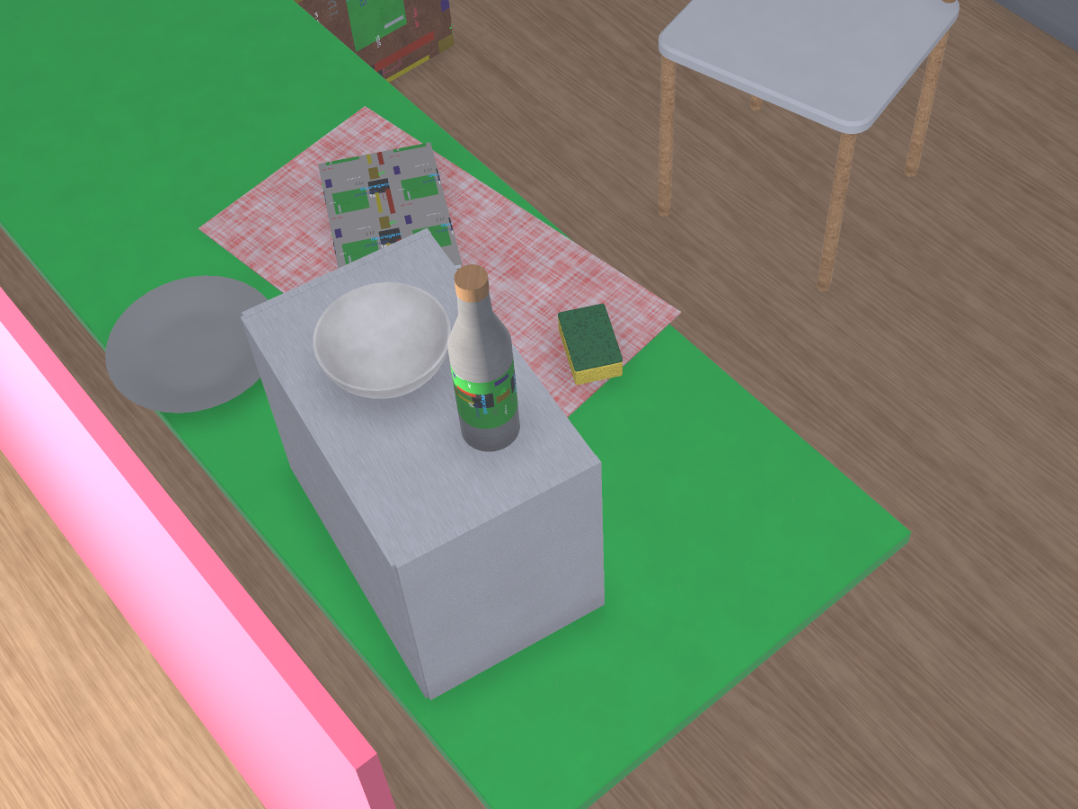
- Say which is nearer to the lens: pixel <308, 405> or the sponge at <590, 343>. Tell me briefly.
- Should be pixel <308, 405>.
- Would pixel <826, 794> be more than 1 metre from the camera in this shot? (yes/no)
- Yes
- Out of the bottle at <482, 366> and the plate at <184, 345>, which is closer in? Tell me briefly.
- The bottle is nearer.
- which of pixel <393, 81> and pixel <428, 653> does the camera see from farther away
Tell me briefly.
- That would be pixel <393, 81>.
- depth check: pixel <529, 52> vs the bowl at <382, 340>, which is farther
Tell me briefly.
- Pixel <529, 52> is deeper.
- Length of the straight line joining the bottle at <482, 366> and pixel <308, 405>, in m? Tell me briefly.
- The distance is about 0.25 metres.
- Please report the distance between the lens and pixel <229, 285>. Give it in m. Tell me briefly.
- 1.99 metres from the camera.
- Let me know the depth of pixel <436, 191>. Give it in m. Tell me briefly.
- About 2.08 metres.
